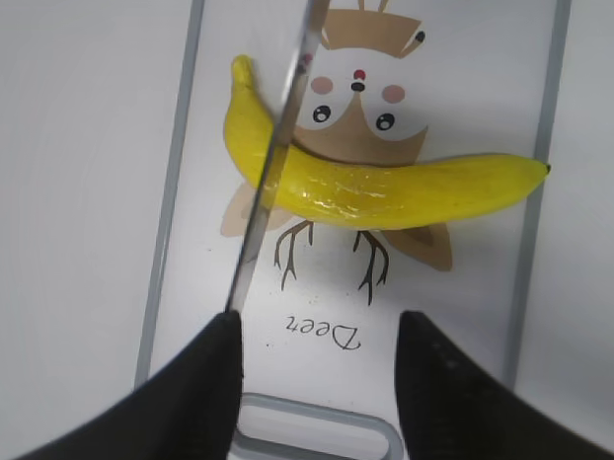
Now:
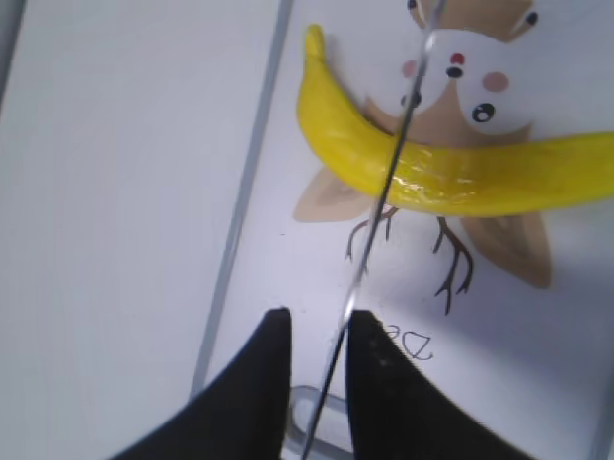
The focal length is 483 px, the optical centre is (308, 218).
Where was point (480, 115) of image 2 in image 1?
[382, 124]
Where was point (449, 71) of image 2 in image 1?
[353, 86]
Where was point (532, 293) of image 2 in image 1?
[439, 278]
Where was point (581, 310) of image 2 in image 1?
[479, 288]
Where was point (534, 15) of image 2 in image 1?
[422, 33]
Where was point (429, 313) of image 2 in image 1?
[354, 306]
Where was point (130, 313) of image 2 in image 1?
[56, 344]
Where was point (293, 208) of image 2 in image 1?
[219, 222]
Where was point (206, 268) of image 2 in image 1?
[135, 290]
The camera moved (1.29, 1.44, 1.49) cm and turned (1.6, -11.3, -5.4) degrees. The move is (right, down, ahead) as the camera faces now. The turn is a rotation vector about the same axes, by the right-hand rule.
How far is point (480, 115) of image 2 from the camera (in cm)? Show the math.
Match in image 1: (382, 124)
Lens distortion: small
Corrected for the turn = (382, 124) rotated by (-1.6, 11.3, 5.4) degrees = (492, 146)
Disparity in y = 146 - 115 = 31 px
Pixels from centre = 146 - 218 = -72 px
Depth = (focal length · move down - pixels from centre · move ahead) / disparity = (483 · 1.44 - (-72) · 1.49) / 31 = (695.52 - (-107.28)) / 31 = 802.8 / 31 = 25.9 cm
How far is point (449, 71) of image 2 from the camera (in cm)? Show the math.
Match in image 1: (353, 86)
Lens distortion: small
Corrected for the turn = (353, 86) rotated by (-1.6, 11.3, 5.4) degrees = (464, 105)
Disparity in y = 105 - 71 = 34 px
Pixels from centre = 105 - 218 = -113 px
Depth = (focal length · move down - pixels from centre · move ahead) / disparity = (483 · 1.44 - (-113) · 1.49) / 34 = (695.52 - (-168.37)) / 34 = 863.89 / 34 = 25.4 cm
